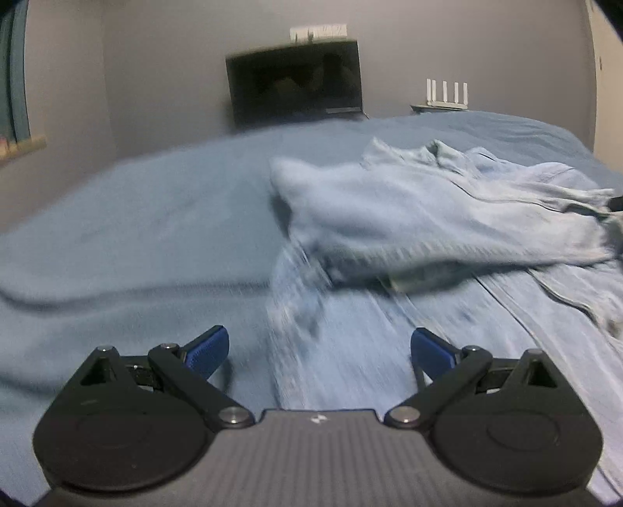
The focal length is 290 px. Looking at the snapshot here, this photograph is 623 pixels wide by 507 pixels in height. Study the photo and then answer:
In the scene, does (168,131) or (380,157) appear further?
(168,131)

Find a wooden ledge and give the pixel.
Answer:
[23, 146]

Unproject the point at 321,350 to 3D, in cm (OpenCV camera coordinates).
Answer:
(0.1, 4.6, 14.8)

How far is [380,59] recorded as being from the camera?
152.4 centimetres

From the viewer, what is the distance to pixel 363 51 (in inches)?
59.17

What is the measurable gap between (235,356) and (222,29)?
6.768 feet

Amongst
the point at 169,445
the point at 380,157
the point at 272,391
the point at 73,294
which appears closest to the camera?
the point at 169,445

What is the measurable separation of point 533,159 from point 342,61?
1387 mm

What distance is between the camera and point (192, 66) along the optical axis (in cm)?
149.2

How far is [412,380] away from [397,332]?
1.47 inches

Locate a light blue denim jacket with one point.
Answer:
(428, 218)

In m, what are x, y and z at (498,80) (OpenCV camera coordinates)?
(1.310, -1.316, 1.532)

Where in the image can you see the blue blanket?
[136, 233]

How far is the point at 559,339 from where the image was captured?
0.442 ft

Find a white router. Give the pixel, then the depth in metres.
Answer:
[446,94], 1.622 metres

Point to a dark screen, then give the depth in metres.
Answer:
(296, 81), 1.498 metres

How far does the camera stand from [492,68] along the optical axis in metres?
1.493

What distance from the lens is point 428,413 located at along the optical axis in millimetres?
60

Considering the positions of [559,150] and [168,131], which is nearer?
[559,150]

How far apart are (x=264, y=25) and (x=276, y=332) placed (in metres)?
2.000

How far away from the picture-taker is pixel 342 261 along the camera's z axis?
202mm

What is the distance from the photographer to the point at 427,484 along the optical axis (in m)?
0.038
